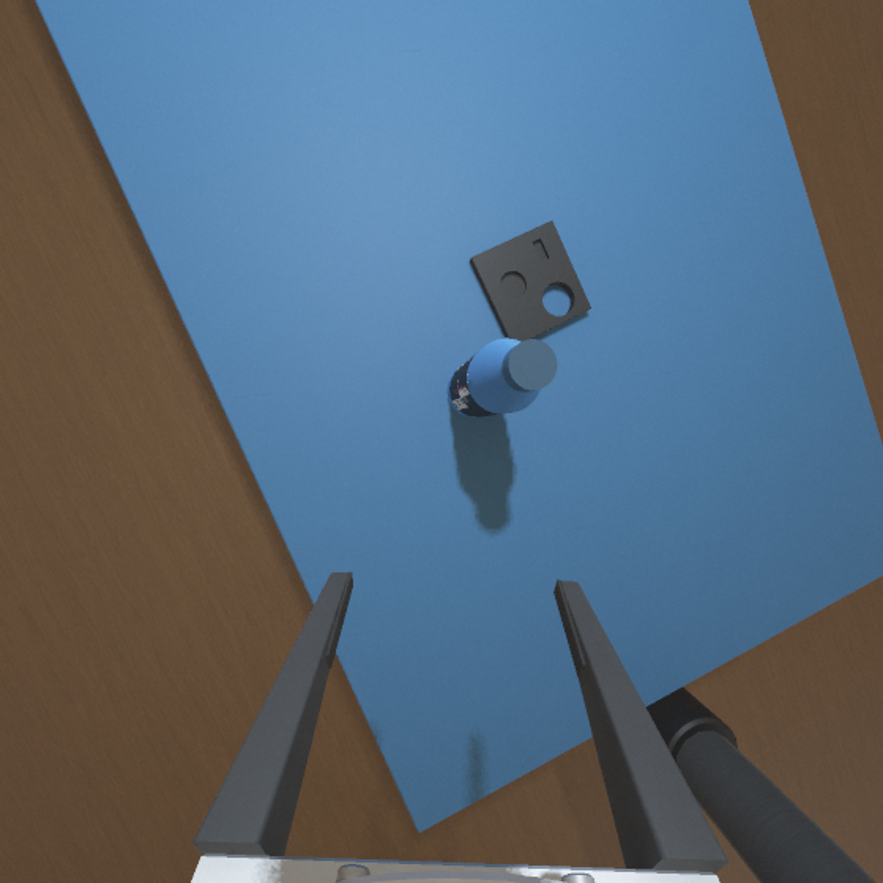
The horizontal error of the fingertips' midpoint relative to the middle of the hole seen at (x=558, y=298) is 233 mm.
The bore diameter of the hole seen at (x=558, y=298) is 34 mm.
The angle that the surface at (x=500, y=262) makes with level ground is 0°.
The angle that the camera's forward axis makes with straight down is 9°.
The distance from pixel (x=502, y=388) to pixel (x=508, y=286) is 175 mm.
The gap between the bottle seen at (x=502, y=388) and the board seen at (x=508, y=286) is 30 mm.
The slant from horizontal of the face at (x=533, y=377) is 0°.
